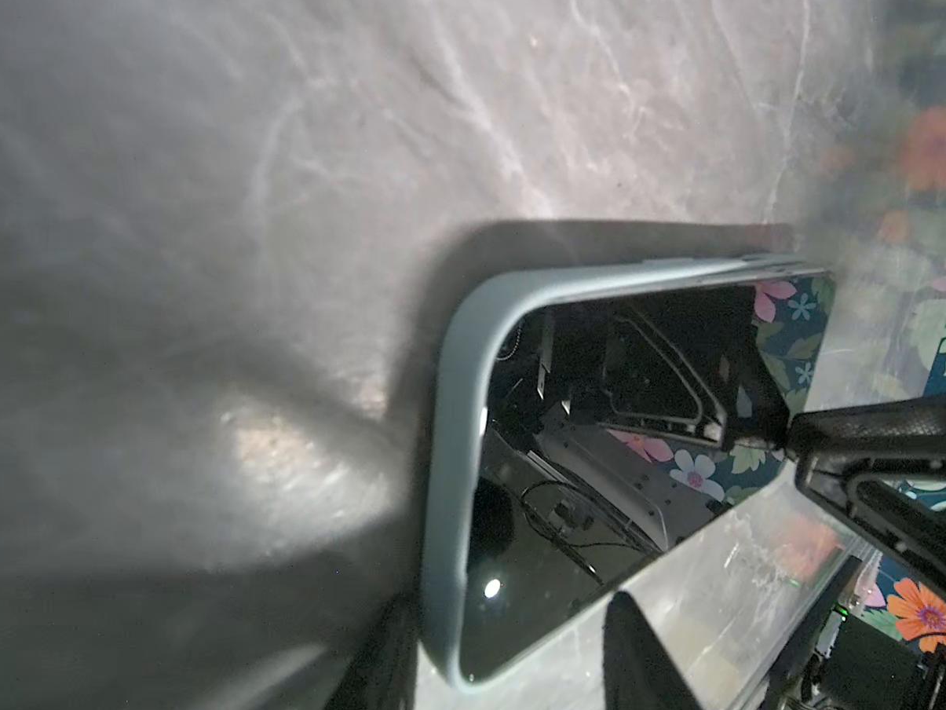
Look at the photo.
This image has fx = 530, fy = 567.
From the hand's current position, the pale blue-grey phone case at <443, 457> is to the left.
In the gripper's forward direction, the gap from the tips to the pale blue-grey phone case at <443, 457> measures 0.7 cm.
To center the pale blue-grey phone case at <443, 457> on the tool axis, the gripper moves 1.1 cm to the left and 3.1 cm up.
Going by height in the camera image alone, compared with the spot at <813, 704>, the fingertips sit higher.
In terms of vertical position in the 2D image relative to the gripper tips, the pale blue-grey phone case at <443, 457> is further up.
